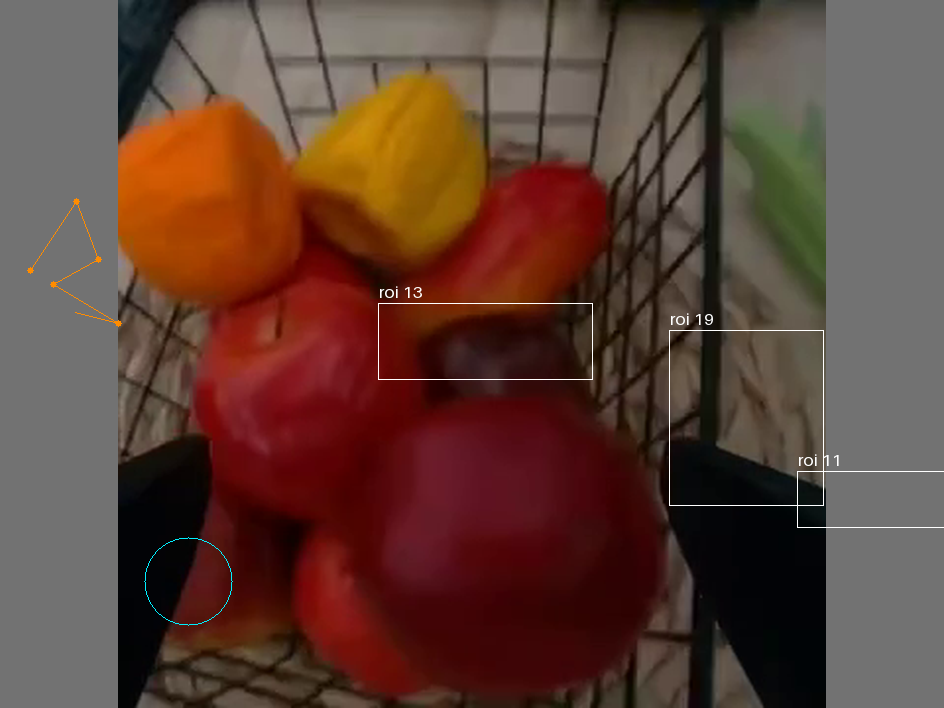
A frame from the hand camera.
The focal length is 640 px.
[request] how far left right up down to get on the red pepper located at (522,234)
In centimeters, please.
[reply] 4.6 centimetres right / 1.3 centimetres up
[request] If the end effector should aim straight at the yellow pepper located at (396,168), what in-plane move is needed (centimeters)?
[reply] 0.8 centimetres left / 4.1 centimetres up
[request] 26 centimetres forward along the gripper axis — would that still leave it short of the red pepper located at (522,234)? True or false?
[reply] False
